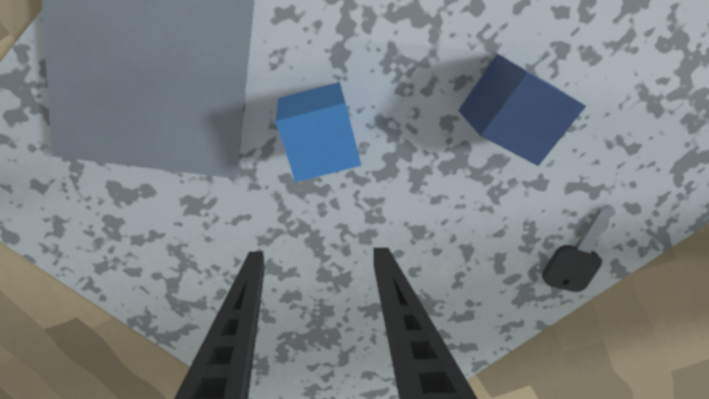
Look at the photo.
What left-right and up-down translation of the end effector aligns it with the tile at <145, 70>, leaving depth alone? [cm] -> left by 7.4 cm, then up by 3.2 cm
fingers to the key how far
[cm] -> 18.7 cm
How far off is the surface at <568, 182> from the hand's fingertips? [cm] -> 16.6 cm
